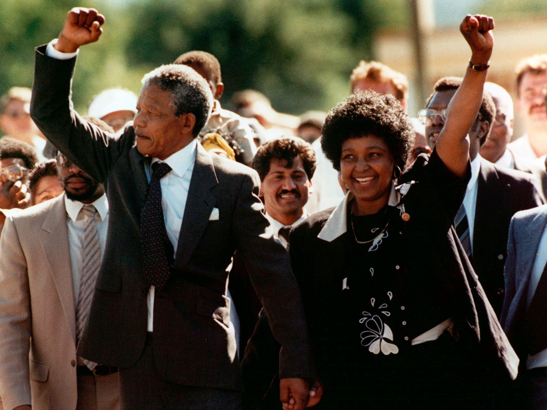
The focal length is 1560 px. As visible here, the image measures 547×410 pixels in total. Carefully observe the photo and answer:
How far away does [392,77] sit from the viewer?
13680 millimetres

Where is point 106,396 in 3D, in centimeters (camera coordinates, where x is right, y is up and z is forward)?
(-90, -103, 841)

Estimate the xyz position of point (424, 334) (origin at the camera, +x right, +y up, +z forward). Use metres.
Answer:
(0.70, -0.60, 7.21)

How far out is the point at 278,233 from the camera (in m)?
9.98

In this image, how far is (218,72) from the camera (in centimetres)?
1279

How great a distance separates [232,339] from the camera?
25.0ft

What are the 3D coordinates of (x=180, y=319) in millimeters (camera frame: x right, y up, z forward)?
(-433, -532, 7230)

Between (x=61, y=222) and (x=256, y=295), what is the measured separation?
135 centimetres

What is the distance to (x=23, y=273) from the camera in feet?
28.0

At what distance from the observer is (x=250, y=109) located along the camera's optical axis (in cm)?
2303

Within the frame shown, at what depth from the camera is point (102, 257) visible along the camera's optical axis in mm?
7551

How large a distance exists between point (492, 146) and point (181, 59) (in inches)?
104

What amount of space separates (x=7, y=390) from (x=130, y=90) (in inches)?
2485

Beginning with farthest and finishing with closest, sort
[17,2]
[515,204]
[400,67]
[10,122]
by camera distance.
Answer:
[17,2] > [400,67] > [10,122] > [515,204]

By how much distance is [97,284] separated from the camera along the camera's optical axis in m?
7.39

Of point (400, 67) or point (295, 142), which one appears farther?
point (400, 67)

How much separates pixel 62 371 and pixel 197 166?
1.49 metres

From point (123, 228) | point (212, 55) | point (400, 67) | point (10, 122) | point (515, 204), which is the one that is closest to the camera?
point (123, 228)

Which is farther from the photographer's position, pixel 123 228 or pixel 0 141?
pixel 0 141

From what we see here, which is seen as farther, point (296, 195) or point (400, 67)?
point (400, 67)

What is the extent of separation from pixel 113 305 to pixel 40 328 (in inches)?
51.2

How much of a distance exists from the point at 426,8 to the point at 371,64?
33.3m

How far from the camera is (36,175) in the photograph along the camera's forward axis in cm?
1072
